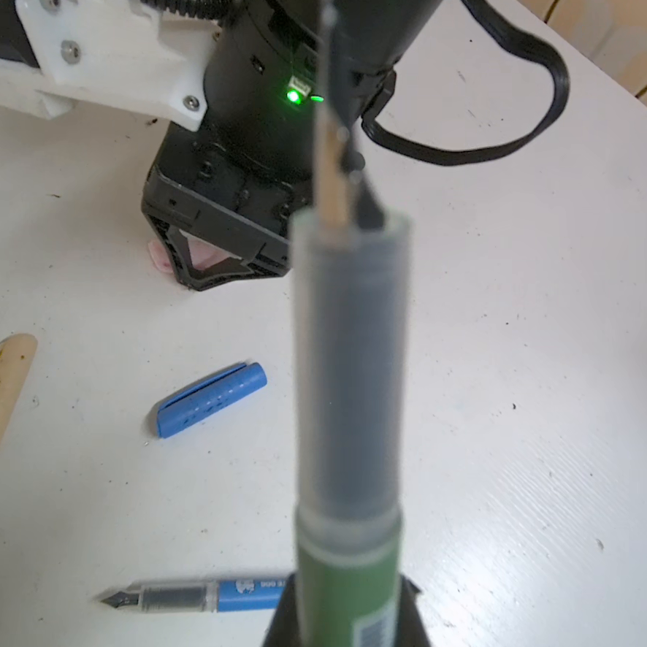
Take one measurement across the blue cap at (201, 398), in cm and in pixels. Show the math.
True size ≈ 5.6 cm
Edges: (156, 423), (261, 367)
Size in pixels = sqrt((261 - 156)^2 + (423 - 367)^2) = 119 px
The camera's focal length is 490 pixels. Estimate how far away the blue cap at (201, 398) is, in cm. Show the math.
Depth = focal length * true size / size in pixels = 490 * 5.6 / 119 = 23.1 cm
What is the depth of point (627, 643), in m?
0.26
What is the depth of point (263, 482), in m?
0.24
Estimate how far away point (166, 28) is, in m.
0.18
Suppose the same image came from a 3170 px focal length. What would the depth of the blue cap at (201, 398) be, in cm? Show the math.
Depth = focal length * true size / size in pixels = 3170 * 5.6 / 119 = 149.2 cm
